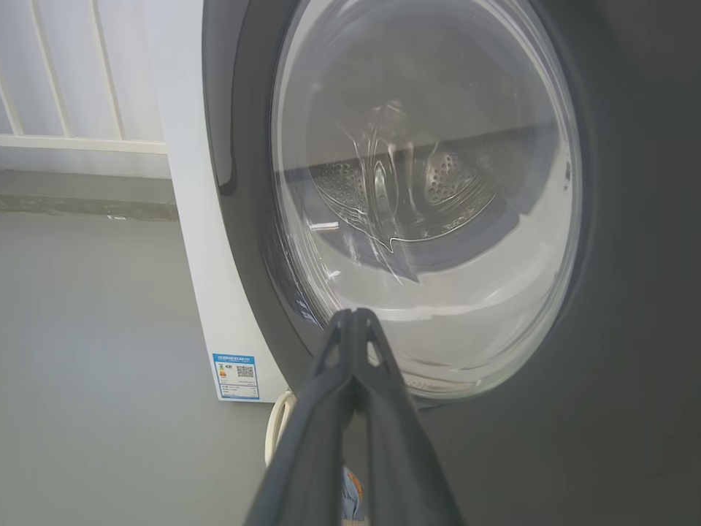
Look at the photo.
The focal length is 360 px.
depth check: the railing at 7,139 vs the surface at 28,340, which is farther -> The railing at 7,139 is more distant.
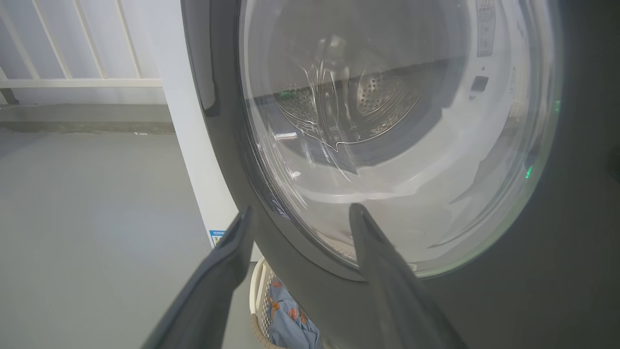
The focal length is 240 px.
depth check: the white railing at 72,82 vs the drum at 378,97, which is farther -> The white railing is more distant.
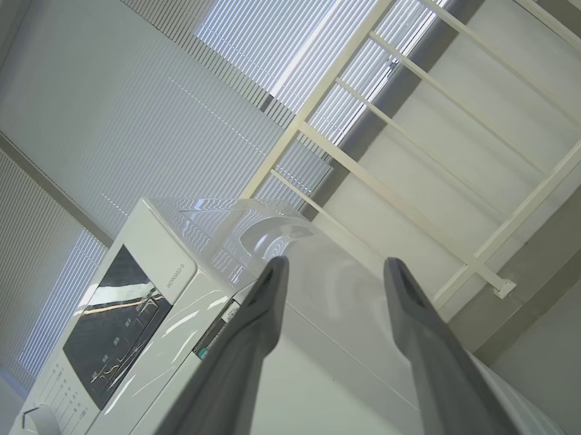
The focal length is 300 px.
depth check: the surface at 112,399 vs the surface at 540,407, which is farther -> The surface at 540,407 is more distant.
